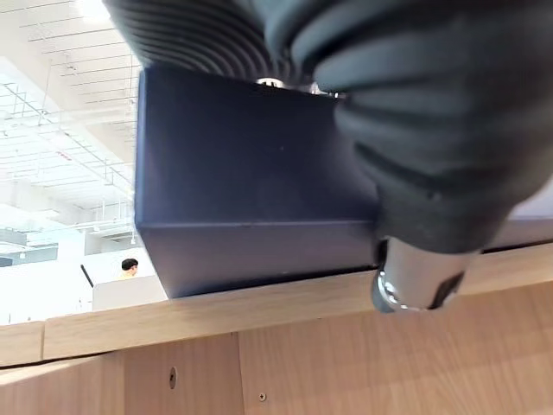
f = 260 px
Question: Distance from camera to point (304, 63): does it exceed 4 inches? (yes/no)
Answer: no

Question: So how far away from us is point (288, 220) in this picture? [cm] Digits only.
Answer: 7.5

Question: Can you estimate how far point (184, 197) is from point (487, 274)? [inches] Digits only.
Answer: 4.9

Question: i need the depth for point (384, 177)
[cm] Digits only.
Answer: 6.5

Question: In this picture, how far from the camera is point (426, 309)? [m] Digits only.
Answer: 0.090

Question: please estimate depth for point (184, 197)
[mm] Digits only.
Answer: 71

